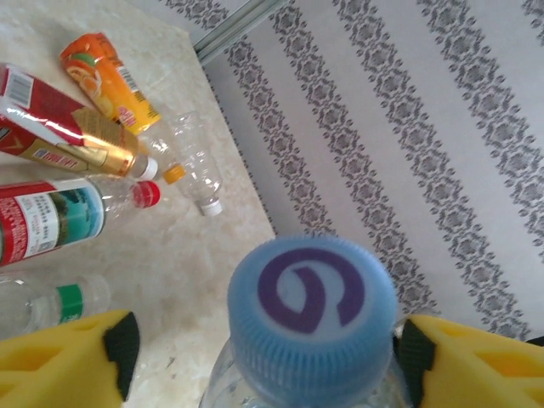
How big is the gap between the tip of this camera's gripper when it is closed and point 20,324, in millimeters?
247

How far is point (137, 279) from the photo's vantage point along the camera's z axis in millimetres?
386

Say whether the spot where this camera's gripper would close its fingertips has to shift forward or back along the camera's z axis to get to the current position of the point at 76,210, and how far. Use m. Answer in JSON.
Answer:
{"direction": "forward", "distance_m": 0.192}

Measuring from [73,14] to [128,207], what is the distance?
1.043 feet

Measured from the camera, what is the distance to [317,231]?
773 mm

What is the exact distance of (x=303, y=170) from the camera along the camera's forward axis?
0.768 m

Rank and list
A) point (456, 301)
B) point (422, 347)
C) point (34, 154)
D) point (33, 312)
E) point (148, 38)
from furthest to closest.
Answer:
point (456, 301)
point (148, 38)
point (34, 154)
point (33, 312)
point (422, 347)

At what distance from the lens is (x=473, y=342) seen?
0.238 feet

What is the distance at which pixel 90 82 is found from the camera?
1.315 feet

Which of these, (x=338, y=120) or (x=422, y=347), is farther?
(x=338, y=120)

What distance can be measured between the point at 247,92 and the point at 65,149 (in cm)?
55.1

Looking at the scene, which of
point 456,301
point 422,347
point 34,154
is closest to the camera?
point 422,347

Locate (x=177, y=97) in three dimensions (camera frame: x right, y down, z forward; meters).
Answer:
(-0.165, -0.202, 0.616)

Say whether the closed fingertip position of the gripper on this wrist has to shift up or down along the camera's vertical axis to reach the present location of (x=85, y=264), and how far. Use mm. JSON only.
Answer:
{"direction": "down", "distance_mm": 25}

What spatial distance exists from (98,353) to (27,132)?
0.288 meters

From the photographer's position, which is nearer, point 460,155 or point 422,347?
point 422,347

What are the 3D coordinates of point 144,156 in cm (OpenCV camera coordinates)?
(-14.8, -6.1, 40.7)

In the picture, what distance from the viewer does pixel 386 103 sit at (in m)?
0.677

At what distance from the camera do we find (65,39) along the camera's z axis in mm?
437

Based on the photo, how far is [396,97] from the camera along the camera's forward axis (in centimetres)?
66.8

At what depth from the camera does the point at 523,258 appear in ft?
2.016

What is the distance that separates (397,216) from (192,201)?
425 mm

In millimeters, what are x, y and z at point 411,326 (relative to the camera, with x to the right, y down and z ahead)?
(38, 31, 87)

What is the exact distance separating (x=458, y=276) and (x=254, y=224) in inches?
16.59

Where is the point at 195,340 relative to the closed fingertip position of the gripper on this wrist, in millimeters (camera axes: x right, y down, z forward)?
(-91, 135, 329)

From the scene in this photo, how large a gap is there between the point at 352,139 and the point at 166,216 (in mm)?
436

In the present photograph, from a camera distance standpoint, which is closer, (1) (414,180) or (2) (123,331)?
(2) (123,331)
